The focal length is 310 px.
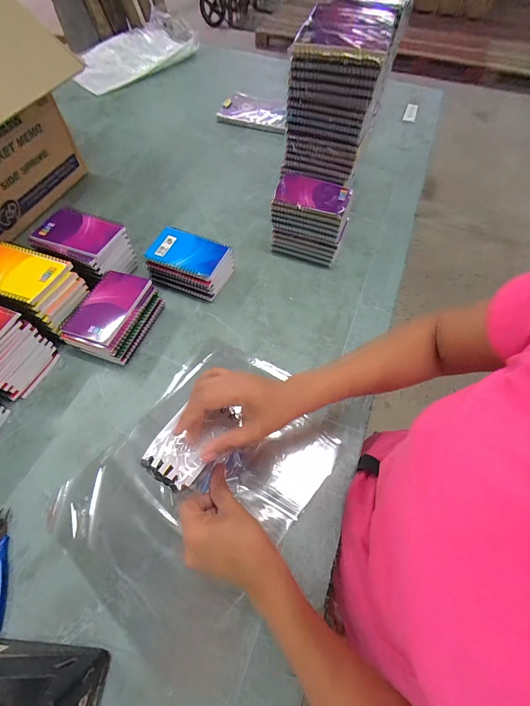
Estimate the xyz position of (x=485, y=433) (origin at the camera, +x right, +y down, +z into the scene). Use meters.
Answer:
(0.150, 0.055, 0.209)

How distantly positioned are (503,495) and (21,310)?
1.913 feet

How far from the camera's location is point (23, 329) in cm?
44.5

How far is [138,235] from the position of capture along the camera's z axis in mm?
684

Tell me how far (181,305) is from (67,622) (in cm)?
45.0

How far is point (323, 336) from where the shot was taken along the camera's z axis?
533 millimetres

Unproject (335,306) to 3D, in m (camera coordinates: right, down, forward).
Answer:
(0.130, -0.086, 0.567)

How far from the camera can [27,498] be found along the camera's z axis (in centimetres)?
40.0

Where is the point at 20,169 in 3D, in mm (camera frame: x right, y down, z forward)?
(-497, -373, 624)

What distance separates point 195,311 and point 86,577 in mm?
402

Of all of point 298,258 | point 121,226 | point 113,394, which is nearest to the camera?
point 113,394

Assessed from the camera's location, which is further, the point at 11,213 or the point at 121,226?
the point at 11,213

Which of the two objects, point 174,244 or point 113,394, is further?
point 174,244

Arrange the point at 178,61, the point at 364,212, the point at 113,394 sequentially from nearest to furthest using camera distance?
the point at 113,394, the point at 364,212, the point at 178,61

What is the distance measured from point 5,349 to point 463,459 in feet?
1.810

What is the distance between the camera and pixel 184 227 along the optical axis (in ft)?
2.260

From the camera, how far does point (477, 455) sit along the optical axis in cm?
20.6

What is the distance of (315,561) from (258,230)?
60.5 centimetres

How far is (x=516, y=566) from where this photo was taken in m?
0.160

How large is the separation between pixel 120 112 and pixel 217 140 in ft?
1.258

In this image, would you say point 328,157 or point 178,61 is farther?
point 178,61

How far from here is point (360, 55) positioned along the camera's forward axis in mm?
423

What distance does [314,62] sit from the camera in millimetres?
436
